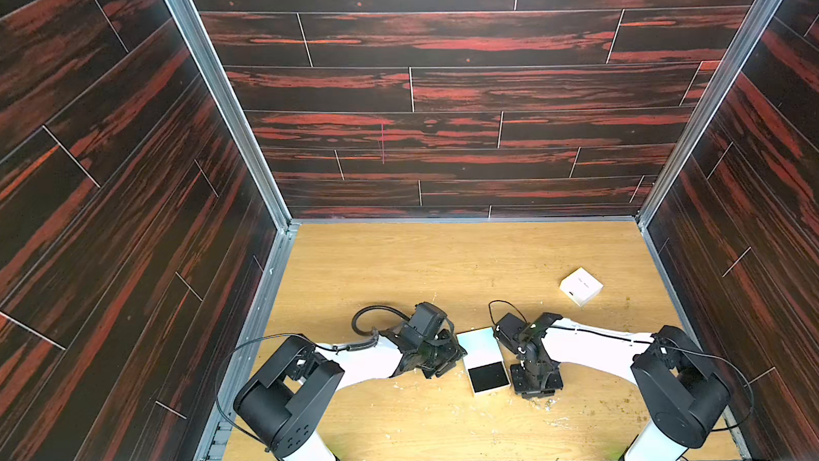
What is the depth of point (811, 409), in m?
0.692
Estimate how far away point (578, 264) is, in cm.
111.3
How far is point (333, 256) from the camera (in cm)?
113.7
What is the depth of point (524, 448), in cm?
80.8
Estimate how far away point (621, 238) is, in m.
1.176
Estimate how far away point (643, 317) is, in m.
0.995
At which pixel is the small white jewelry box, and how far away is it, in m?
(582, 287), 1.026 m
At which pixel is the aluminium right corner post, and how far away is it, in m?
(705, 110), 0.931 m
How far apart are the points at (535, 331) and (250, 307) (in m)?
0.827
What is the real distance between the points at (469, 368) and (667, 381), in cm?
48.3
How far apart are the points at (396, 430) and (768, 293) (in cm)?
83.3
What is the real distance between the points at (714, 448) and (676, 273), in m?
0.472
